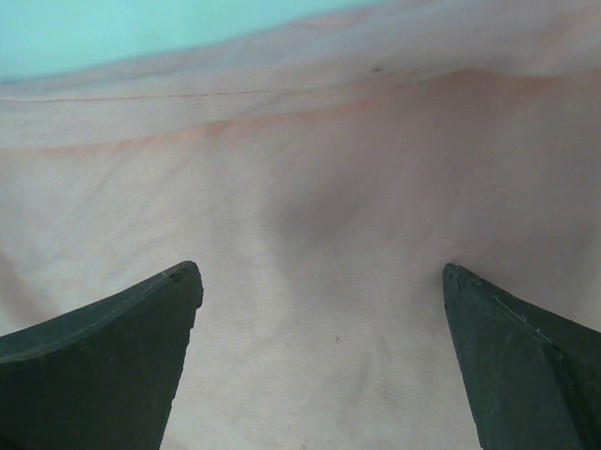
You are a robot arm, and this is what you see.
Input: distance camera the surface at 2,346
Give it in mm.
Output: It's about 82 millimeters away.
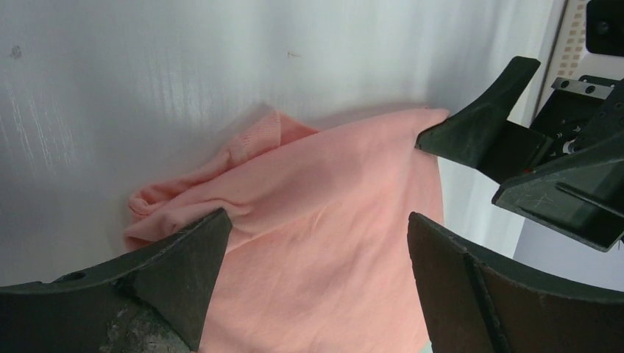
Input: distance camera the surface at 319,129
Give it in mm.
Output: It's about 188 millimeters away.
